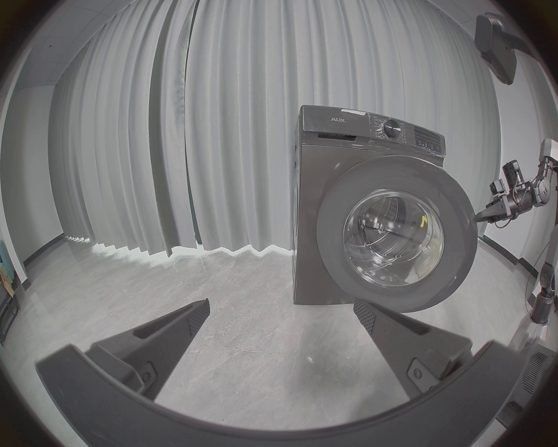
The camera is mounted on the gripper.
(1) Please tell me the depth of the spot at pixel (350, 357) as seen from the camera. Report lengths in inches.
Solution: About 18.0 in
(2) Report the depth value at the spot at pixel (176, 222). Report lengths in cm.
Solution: About 103.5 cm
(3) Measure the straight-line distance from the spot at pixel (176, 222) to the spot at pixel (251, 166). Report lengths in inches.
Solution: About 28.1 in
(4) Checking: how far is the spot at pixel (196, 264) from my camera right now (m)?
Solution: About 1.015 m
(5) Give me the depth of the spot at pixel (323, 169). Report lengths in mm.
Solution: About 457 mm
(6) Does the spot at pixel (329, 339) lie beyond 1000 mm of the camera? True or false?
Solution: False
